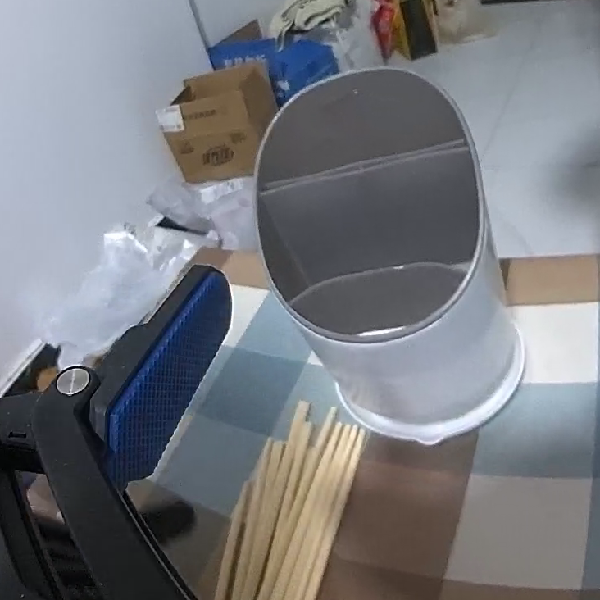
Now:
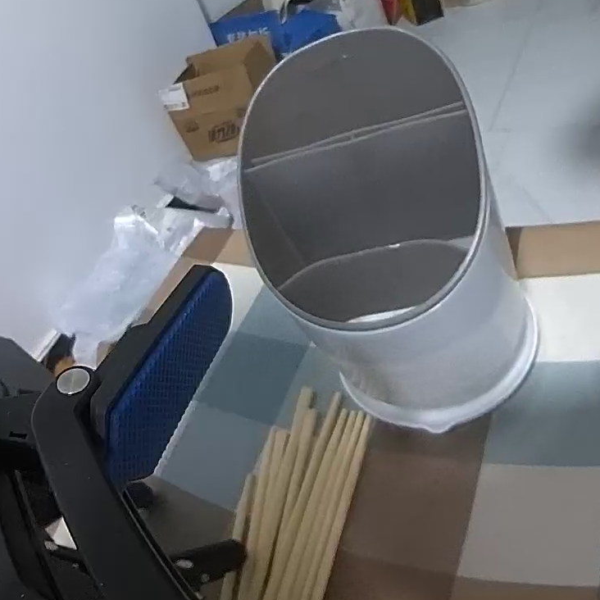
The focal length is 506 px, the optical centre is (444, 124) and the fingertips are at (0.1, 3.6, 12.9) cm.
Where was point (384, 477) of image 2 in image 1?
[376, 487]
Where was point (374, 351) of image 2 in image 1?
[374, 363]
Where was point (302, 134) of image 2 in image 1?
[313, 162]
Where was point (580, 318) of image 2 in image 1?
[565, 344]
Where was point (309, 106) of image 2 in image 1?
[322, 137]
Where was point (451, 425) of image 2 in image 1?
[441, 438]
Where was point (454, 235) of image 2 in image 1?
[452, 260]
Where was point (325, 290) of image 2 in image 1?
[330, 306]
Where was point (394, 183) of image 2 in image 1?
[398, 210]
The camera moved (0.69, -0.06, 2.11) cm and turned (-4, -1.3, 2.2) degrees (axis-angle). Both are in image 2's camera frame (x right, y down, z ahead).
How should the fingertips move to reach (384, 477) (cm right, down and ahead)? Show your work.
In image 1: (376, 487)
Lens distortion: too large to triangulate
Estimated depth ≈ 21.0 cm
Right of the camera ≈ -3.1 cm
Down from the camera ≈ 18.0 cm
From the fingertips = (right, down, depth) − fingertips = (-3.1, 18.0, 21.0) − (0.1, 3.6, 12.9) = (-3.2, 14.4, 8.1) cm
Would closing now pinch that exact spot? no
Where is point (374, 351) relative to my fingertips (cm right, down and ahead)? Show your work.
In image 1: (374, 363)
Lens distortion: too large to triangulate
Estimated depth ≈ 18.6 cm
Right of the camera ≈ -2.8 cm
Down from the camera ≈ 9.0 cm
From the fingertips = (right, down, depth) − fingertips = (-2.8, 9.0, 18.6) − (0.1, 3.6, 12.9) = (-2.9, 5.4, 5.7) cm
Would closing now pinch that exact spot? no
